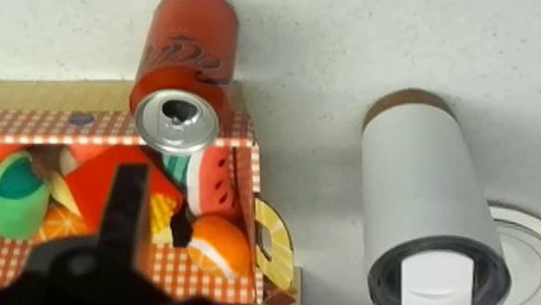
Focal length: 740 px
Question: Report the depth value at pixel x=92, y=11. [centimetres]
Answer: 54.8 cm

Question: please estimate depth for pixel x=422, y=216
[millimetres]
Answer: 478 mm

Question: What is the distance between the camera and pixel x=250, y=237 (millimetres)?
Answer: 595 mm

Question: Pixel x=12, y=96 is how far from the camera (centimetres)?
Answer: 56.9 cm

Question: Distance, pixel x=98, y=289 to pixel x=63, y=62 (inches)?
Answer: 19.7 in

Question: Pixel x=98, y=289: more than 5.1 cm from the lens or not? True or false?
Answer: true

